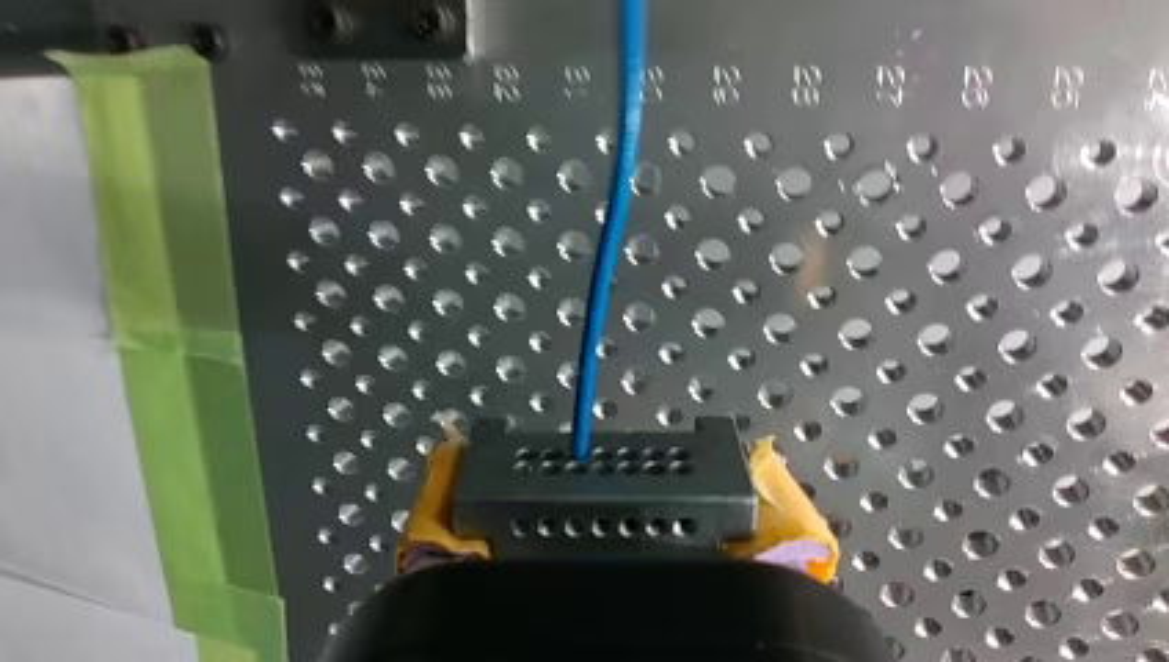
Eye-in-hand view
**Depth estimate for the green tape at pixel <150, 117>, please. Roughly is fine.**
Approximately 260 mm.

